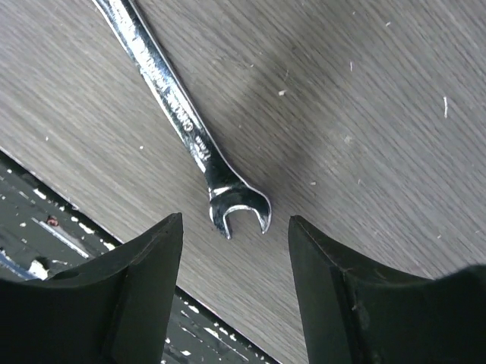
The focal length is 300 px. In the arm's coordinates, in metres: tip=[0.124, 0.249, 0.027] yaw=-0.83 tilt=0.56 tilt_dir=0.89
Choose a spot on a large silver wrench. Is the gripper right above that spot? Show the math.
Large silver wrench: pixel (231, 193)
Where the gripper would land: (236, 212)
Gap right in the picture: about -0.003 m
Gap up in the picture: about 0.011 m
Picture right, in the arm's axes = (cos(yaw), sin(yaw)) = (cos(-0.83), sin(-0.83)) = (0.675, -0.738)
Picture up, in the arm's axes = (-sin(yaw), cos(yaw)) = (0.738, 0.675)
Move = gap right * picture right + gap up * picture up = -0.003 * (0.675, -0.738) + 0.011 * (0.738, 0.675) = (0.006, 0.010) m
Target = tip + move = (0.124, 0.249) + (0.006, 0.010) = (0.130, 0.259) m
Length of the move = sqrt(0.006^2 + 0.010^2) = 0.012 m
Lined up (within 0.02 m)? 0.012 < 0.02, so yes
